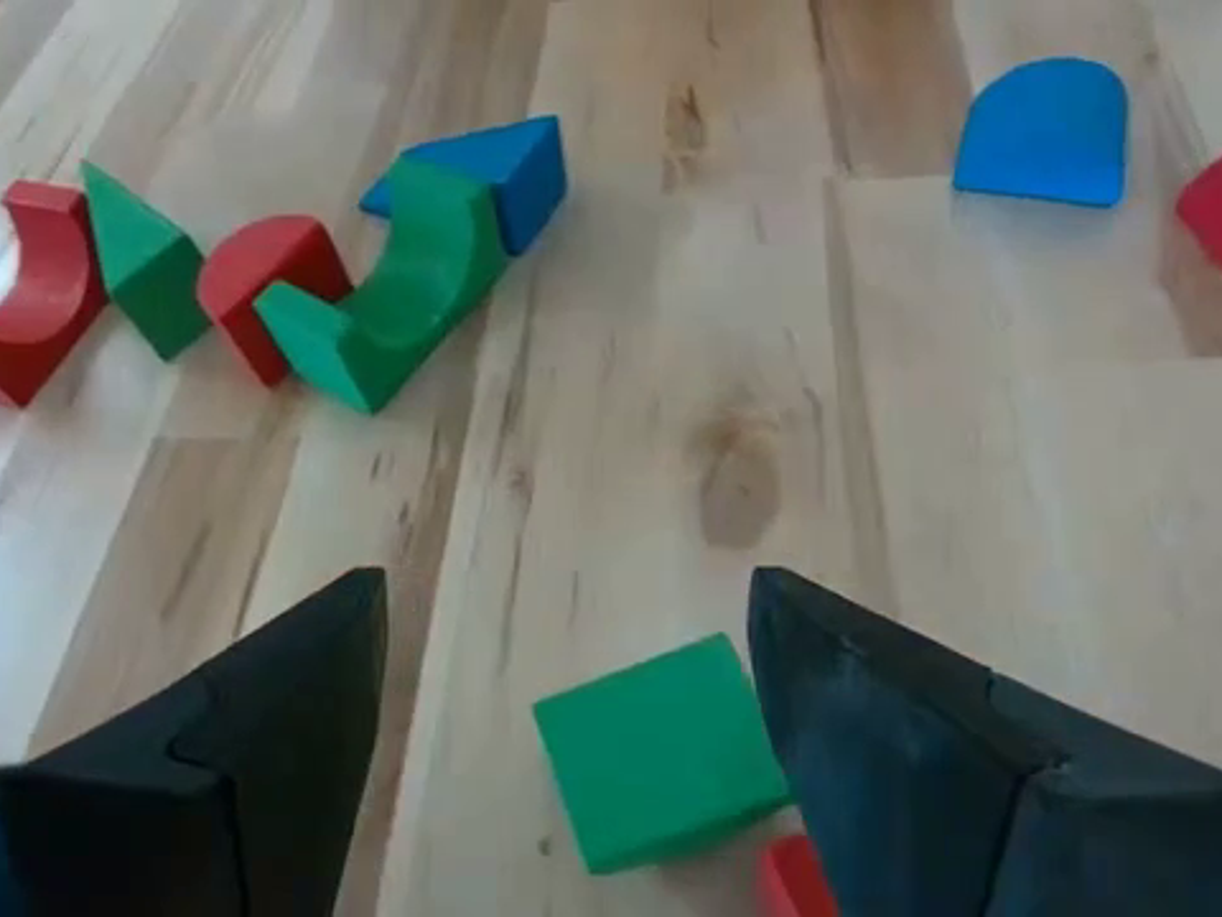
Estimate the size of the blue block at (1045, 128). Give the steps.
Physical span ≈ 3.5 cm
Endpoints: (1037, 197), (1054, 60)
Span in pixels = √((1054 − 1037)² + (197 − 60)²) = 138 px
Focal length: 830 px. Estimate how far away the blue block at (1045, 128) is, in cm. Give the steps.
Depth = focal length × physical span / span in pixels = 830 × 3.5 / 138 = 21.1 cm
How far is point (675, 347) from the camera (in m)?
0.21
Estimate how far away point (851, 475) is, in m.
0.18
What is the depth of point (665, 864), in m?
0.15
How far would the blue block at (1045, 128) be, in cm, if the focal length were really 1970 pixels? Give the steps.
Depth = focal length × physical span / span in pixels = 1970 × 3.5 / 138 = 50.0 cm
